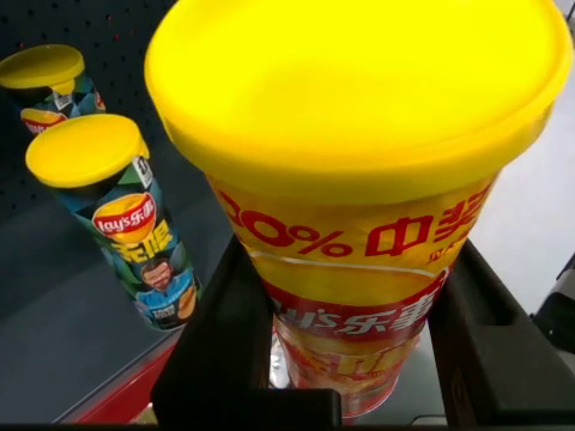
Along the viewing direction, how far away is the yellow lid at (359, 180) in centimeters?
4.5
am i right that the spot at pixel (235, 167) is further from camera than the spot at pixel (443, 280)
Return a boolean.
false
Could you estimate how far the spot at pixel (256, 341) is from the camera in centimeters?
7.8
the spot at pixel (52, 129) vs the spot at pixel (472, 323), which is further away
spot at pixel (52, 129)
